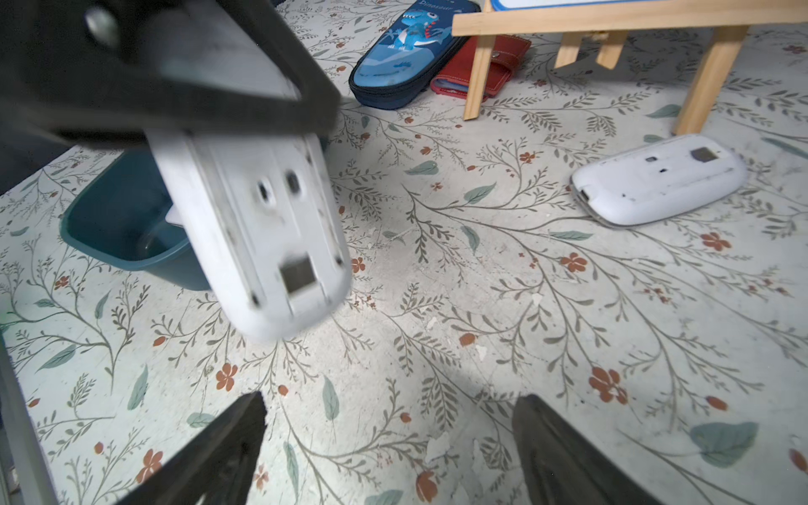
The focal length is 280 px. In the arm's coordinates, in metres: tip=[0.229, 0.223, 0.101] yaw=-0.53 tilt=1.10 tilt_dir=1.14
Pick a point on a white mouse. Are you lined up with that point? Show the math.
White mouse: at (663, 179)
Going straight down, the gripper lands at: (421, 434)
Offset right in the picture ≈ 0.179 m
Offset up in the picture ≈ 0.137 m
Picture right, in the arm's axes = (cos(yaw), sin(yaw)) = (cos(-0.53), sin(-0.53)) = (0.863, -0.506)
Picture up, in the arm's axes = (-sin(yaw), cos(yaw)) = (0.506, 0.863)
Move = offset right * picture right + offset up * picture up = 0.179 * (0.863, -0.506) + 0.137 * (0.506, 0.863) = (0.224, 0.028) m
Goal = tip + move = (0.229, 0.223) + (0.224, 0.028) = (0.453, 0.251) m
Distance to move = sqrt(0.224^2 + 0.028^2) = 0.226 m
Lined up (within 0.02 m)? 0.226 >= 0.02, so no
